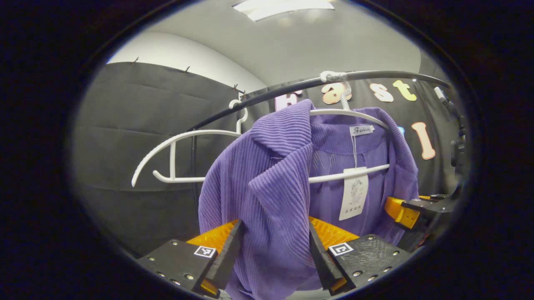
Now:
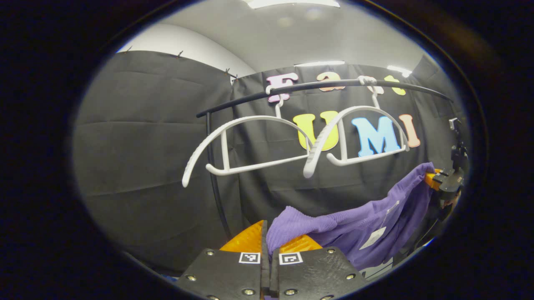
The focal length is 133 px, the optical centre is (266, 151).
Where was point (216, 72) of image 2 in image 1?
[223, 88]
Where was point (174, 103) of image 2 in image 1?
[181, 117]
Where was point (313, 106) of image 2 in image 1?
hidden
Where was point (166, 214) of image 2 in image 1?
[163, 217]
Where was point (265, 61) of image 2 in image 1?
[276, 76]
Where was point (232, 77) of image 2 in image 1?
[240, 93]
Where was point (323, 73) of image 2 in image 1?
[329, 85]
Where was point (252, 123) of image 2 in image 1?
hidden
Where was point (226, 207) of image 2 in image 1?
hidden
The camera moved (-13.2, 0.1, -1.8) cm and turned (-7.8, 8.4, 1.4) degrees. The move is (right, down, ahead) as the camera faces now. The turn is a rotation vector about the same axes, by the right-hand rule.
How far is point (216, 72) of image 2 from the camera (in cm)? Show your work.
Same point in image 1: (223, 88)
Lens distortion: too large to triangulate
Depth by eye ≈ 102.0 cm
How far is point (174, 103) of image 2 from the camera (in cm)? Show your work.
Same point in image 1: (181, 117)
Lens distortion: too large to triangulate
Depth by eye ≈ 68.4 cm
